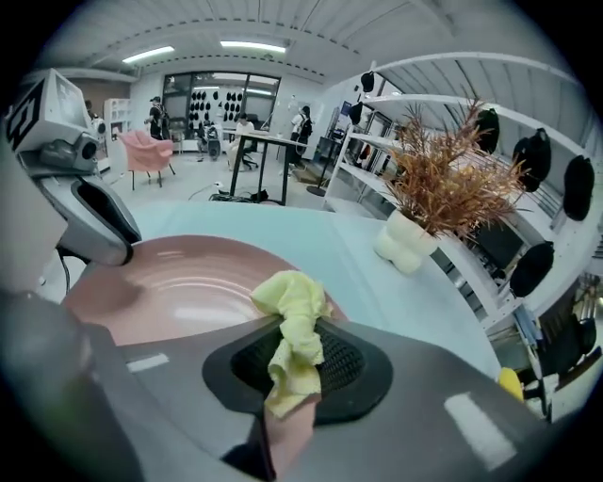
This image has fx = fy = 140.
Q: Judging by depth only, is the round pink plate located at [178, 282] nearer to the viewer than point [345, 285]?
A: yes
Q: Depth to point [254, 313], please. Tell me briefly.
A: 4.2 inches from the camera.
Q: Identify whichever of point [393, 226] and point [248, 200] lies farther from the camera. Tell me briefly.
A: I think point [248, 200].
